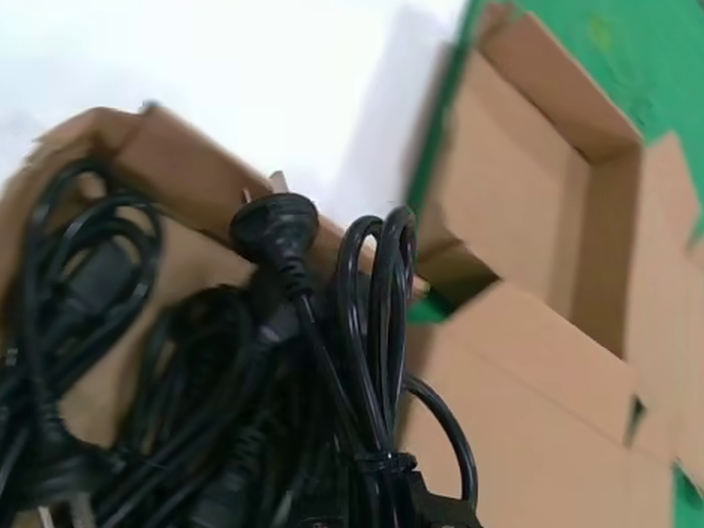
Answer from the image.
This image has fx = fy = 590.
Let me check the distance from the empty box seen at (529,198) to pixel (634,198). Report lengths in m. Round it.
About 0.10 m
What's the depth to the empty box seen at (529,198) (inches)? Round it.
About 20 in
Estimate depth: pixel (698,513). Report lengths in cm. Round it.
About 53 cm
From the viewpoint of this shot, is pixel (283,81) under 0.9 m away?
Yes
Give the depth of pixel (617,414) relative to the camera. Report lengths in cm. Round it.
About 40 cm
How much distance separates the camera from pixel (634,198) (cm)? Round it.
About 52 cm
